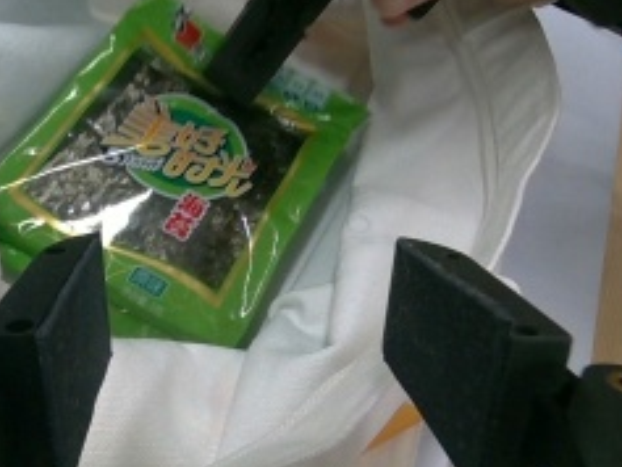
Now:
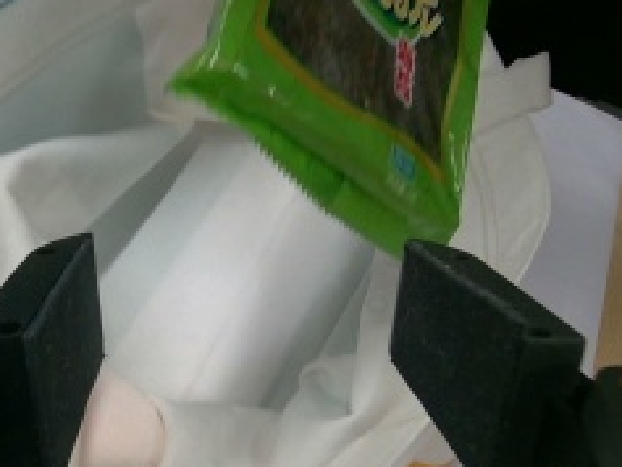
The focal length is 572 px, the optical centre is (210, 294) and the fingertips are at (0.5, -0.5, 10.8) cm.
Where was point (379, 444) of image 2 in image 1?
[362, 377]
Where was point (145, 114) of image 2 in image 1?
[85, 9]
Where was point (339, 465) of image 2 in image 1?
[316, 403]
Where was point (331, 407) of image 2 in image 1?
[307, 342]
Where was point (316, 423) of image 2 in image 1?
[288, 359]
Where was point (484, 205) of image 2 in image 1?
[480, 110]
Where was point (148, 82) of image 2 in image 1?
out of view
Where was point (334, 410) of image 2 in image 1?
[310, 344]
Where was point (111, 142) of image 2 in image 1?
[37, 33]
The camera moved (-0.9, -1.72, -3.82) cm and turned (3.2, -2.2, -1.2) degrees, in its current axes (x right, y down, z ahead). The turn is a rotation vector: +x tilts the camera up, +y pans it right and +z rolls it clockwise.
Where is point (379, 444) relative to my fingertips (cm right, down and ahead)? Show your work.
In image 1: (362, 377)
Lens distortion: small
Corrected for the turn = (362, 377) rotated by (-3.2, 2.2, 1.2) degrees = (385, 415)
Shift in y = 415 − 444 = -29 px
Pixels from centre = 415 − 294 = 121 px
Depth = (focal length × move down − pixels from centre × move ahead) ÷ shift = (572 × (-1.72) − 121 × (-3.82)) ÷ (-29) = (-983.84 − (-462.22)) ÷ (-29) = -521.62 ÷ (-29) = 18.0 cm
Right of the camera = (x − centre x) × depth ÷ focal length = (379 − 210) × 18.0 ÷ 572 = 5.3 cm
Down from the camera = (y − centre y) × depth ÷ focal length = (444 − 294) × 18.0 ÷ 572 = 4.7 cm
Offset = (right, down, depth) − fingertips = (5.3, 4.7, 18.0) − (0.5, -0.5, 10.8) = (4.8, 5.2, 7.2) cm
Between the fingers? no
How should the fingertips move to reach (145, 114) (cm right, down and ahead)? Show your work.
In image 1: (85, 9)
Lens distortion: small
Corrected for the turn = (85, 9) rotated by (-3.2, 2.2, 1.2) degrees = (116, 48)
Shift in y = 48 − 114 = -66 px
Pixels from centre = 48 − 294 = -246 px
Depth = (focal length × move down − pixels from centre × move ahead) ÷ shift = (572 × (-1.72) − (-246) × (-3.82)) ÷ (-66) = (-983.84 − 939.72) ÷ (-66) = -1923.56 ÷ (-66) = 29.1 cm
Right of the camera = (x − centre x) × depth ÷ focal length = (145 − 210) × 29.1 ÷ 572 = -3.3 cm
Down from the camera = (y − centre y) × depth ÷ focal length = (114 − 294) × 29.1 ÷ 572 = -9.2 cm
Offset = (right, down, depth) − fingertips = (-3.3, -9.2, 29.1) − (0.5, -0.5, 10.8) = (-3.8, -8.7, 18.3) cm
Between the fingers? no
